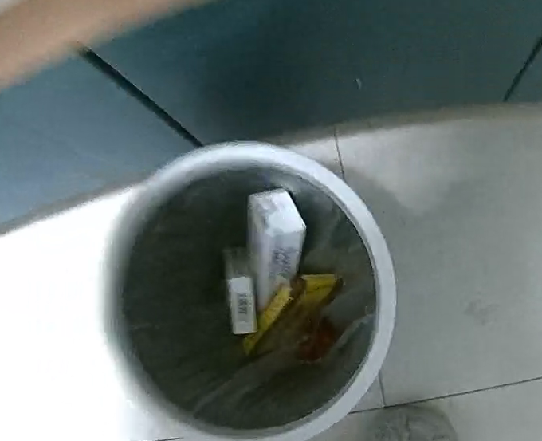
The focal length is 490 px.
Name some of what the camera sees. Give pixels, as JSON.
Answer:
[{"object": "yellow wrapper", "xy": [291, 308]}]

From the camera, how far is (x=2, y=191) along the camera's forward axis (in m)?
0.508

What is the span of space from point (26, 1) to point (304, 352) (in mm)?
419

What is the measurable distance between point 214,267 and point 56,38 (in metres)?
0.377

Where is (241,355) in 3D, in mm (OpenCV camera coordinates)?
(-33, 144, 516)

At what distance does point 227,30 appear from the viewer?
1.054ft

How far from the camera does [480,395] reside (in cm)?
53.5

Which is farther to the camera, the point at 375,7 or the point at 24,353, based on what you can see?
the point at 24,353

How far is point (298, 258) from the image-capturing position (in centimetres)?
42.0

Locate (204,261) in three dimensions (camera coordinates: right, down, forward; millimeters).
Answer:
(-73, 44, 534)

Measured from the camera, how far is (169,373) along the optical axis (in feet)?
1.417

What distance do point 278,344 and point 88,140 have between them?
0.287 m

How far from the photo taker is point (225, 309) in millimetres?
557

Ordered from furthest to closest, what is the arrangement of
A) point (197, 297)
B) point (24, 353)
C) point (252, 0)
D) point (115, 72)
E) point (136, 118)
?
point (24, 353)
point (197, 297)
point (136, 118)
point (115, 72)
point (252, 0)

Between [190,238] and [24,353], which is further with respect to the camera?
[24,353]

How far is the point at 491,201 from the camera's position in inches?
22.51

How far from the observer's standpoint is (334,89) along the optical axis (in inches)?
18.62

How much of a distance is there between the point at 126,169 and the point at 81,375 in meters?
0.283
